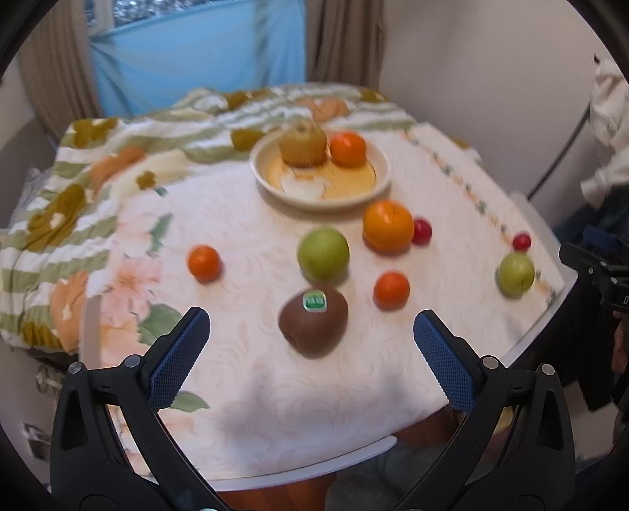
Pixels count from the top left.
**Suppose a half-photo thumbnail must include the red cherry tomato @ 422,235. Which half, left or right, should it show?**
right

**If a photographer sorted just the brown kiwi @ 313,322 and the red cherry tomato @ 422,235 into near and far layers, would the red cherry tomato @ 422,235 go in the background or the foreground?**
the background

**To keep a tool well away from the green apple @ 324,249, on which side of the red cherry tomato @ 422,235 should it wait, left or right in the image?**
right

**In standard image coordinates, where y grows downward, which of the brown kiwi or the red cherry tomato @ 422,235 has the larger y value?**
the brown kiwi

